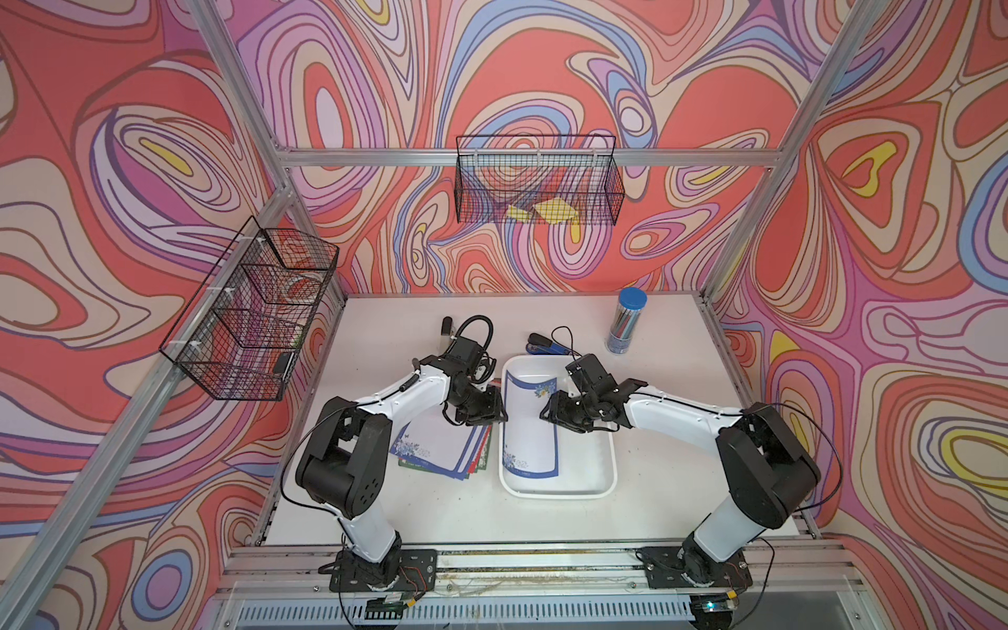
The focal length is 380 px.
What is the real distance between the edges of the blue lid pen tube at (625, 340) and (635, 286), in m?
0.153
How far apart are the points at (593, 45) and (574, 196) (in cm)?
33.0
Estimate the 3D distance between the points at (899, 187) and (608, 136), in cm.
54.2
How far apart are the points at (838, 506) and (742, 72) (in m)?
0.918
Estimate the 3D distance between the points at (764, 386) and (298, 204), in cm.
129.5
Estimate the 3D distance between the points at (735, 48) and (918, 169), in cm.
39.9
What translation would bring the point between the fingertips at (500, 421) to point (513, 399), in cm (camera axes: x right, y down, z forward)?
3.2, -3.6, 9.4
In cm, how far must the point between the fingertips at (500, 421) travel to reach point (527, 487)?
15.7
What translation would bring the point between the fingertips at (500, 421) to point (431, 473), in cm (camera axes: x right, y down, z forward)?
-15.6, 11.2, -1.8
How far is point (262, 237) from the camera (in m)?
0.833
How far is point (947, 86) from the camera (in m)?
0.582
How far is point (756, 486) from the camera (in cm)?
45.5
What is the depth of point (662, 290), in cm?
127.8
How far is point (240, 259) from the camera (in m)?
0.762
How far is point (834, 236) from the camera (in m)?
0.783
